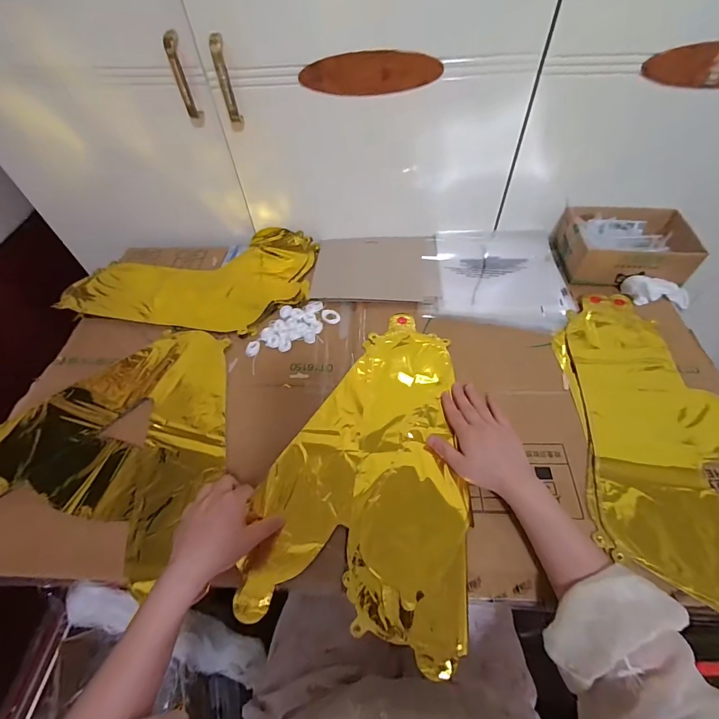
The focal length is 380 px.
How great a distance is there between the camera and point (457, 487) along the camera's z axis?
45.5cm

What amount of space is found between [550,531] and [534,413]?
0.159 m

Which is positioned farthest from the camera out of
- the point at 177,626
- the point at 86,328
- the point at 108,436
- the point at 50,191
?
the point at 50,191

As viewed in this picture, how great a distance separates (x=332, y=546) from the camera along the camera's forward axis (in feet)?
1.395

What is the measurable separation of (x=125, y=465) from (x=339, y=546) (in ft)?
0.948

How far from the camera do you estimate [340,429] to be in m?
0.501

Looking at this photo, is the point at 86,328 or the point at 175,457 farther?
the point at 86,328

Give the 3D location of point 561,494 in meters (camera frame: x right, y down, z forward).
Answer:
(0.242, 0.161, 0.450)

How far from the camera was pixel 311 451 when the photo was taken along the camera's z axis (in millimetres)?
483

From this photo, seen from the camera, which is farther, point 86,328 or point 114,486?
point 86,328

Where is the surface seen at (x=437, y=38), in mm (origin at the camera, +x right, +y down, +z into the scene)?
(115, -472, 554)

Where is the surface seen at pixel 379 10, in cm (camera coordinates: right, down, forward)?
(3.0, -52.2, 56.4)

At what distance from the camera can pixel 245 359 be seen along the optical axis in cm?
57.1

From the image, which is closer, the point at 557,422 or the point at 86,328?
the point at 557,422

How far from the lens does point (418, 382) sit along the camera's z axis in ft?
1.761

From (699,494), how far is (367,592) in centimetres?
39.7

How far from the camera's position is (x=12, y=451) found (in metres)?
0.498

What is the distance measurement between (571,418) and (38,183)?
40.18 inches

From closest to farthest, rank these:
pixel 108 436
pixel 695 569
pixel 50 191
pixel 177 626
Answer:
pixel 177 626 → pixel 695 569 → pixel 108 436 → pixel 50 191

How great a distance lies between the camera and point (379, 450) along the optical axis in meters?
0.483

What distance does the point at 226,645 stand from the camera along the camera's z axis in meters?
0.805

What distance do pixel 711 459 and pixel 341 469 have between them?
46.0 cm

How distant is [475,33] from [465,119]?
4.06 inches
